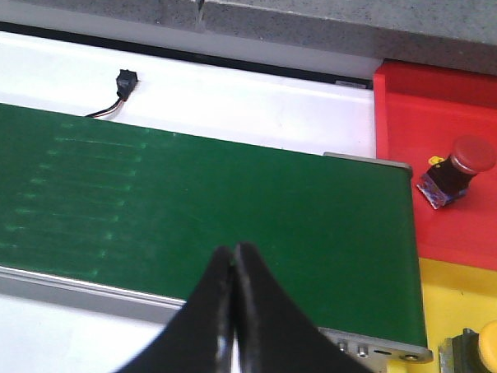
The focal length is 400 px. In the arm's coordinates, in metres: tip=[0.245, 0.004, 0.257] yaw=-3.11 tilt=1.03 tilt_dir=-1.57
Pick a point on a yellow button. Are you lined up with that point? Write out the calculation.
Yellow button: pixel (489, 333)
Going straight down, the gripper lands: below the image
Error right in the image ≈ 0.175 m
Error up in the image ≈ 0.035 m
Image right, in the arm's axes = (cos(yaw), sin(yaw)) = (cos(-3.11), sin(-3.11)) = (-1.000, -0.032)
Image up, in the arm's axes = (-sin(yaw), cos(yaw)) = (0.032, -1.000)
Move = error right * image right + error up * image up = 0.175 * (-1.000, -0.032) + 0.035 * (0.032, -1.000) = (-0.174, -0.041) m
New position = tip + move = (0.245, 0.004) + (-0.174, -0.041) = (0.071, -0.037) m
Distance to move = sqrt((-0.174)^2 + (-0.041)^2) = 0.179 m
Lined up (within 0.02 m)? 0.179 >= 0.02, so no
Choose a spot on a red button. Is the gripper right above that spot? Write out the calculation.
Red button: pixel (474, 152)
Going straight down, the gripper lands: below the image
Error right in the image ≈ 0.217 m
Error up in the image ≈ 0.187 m
Image right, in the arm's axes = (cos(yaw), sin(yaw)) = (cos(-3.11), sin(-3.11)) = (-1.000, -0.032)
Image up, in the arm's axes = (-sin(yaw), cos(yaw)) = (0.032, -1.000)
Move = error right * image right + error up * image up = 0.217 * (-1.000, -0.032) + 0.187 * (0.032, -1.000) = (-0.211, -0.194) m
New position = tip + move = (0.245, 0.004) + (-0.211, -0.194) = (0.034, -0.190) m
Distance to move = sqrt((-0.211)^2 + (-0.194)^2) = 0.287 m
Lined up (within 0.02 m)? 0.287 >= 0.02, so no
